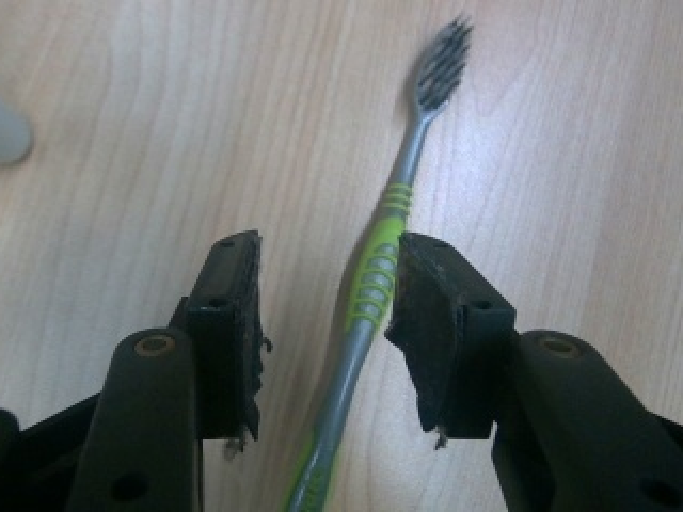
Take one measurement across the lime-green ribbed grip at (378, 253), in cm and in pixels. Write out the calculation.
Actual span ≈ 4.4 cm
Edges: (366, 318), (393, 184)
Span in pixels = √((393 − 366)² + (318 − 184)²) = 137 px
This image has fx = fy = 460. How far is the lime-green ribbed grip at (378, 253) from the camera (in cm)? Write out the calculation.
Depth = focal length × actual span ÷ span in pixels = 460 × 4.4 ÷ 137 = 14.8 cm
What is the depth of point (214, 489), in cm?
14.5
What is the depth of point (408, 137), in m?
0.153
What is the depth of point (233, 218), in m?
0.153
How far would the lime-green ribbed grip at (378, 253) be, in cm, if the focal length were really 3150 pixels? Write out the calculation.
Depth = focal length × actual span ÷ span in pixels = 3150 × 4.4 ÷ 137 = 101.2 cm
